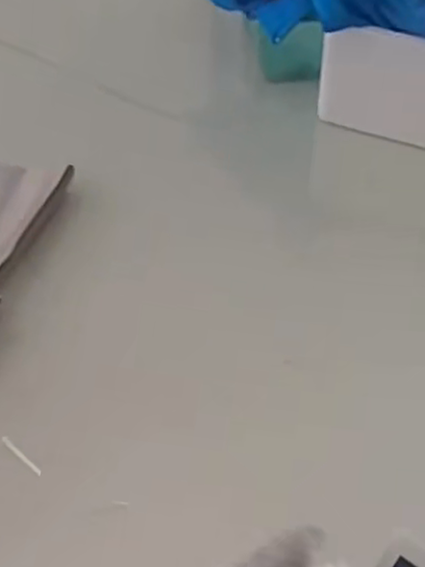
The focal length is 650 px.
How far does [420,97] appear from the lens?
578 mm

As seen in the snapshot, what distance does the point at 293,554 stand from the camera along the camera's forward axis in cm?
25.7

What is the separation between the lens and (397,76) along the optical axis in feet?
1.90

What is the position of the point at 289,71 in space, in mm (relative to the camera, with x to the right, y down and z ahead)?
(80, -210, 671)

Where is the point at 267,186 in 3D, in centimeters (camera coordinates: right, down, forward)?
(6.0, -10.1, 69.7)

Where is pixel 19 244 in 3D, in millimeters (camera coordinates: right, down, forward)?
(-146, -28, 529)

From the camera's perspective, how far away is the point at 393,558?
0.25m

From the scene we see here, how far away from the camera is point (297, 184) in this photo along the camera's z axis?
682mm

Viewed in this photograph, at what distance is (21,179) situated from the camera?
0.59 metres

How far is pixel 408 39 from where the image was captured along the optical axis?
1.836ft

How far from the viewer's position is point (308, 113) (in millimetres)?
672

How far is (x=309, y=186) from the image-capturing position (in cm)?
67.4
